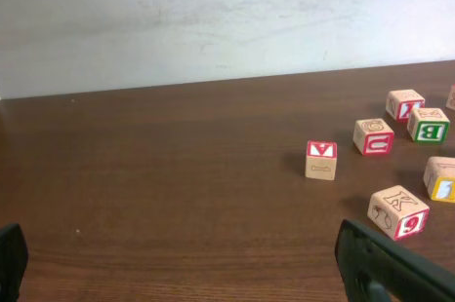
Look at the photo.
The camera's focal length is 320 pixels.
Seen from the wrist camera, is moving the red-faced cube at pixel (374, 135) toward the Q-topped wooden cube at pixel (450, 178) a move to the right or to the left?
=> right
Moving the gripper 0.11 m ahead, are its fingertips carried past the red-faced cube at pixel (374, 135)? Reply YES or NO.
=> NO
